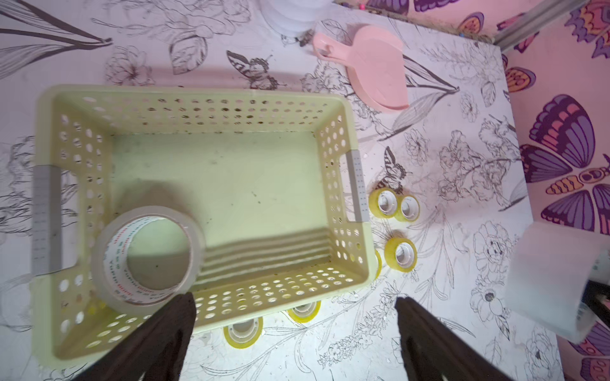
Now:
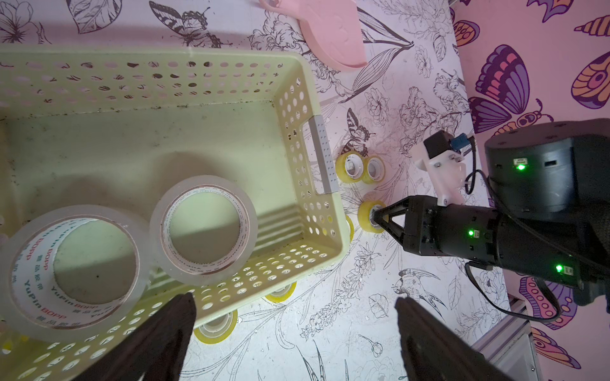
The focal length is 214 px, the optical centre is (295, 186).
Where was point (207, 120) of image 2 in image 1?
[258, 146]
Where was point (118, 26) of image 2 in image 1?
[201, 69]
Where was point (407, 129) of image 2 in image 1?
[447, 171]
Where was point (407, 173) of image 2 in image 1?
[444, 216]
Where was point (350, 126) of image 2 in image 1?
[386, 163]
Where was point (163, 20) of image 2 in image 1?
[235, 65]
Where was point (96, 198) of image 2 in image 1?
[165, 201]
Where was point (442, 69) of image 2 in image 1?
[490, 114]
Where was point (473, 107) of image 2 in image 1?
[525, 155]
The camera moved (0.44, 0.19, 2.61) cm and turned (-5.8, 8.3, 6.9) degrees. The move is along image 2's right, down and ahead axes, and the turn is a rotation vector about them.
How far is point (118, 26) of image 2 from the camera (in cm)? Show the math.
In image 1: (201, 69)
Lens distortion: small, but non-square pixels can throw off triangulation
Estimated depth ≈ 23.6 cm
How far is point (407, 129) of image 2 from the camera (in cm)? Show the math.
In image 1: (447, 171)
Lens distortion: small
With the camera's turn undone = (447, 171) rotated by (5.8, -8.3, -6.9) degrees = (403, 136)
Disparity in y = 136 − 129 = 7 px, too small to triangulate
Estimated depth ≈ 41.1 cm
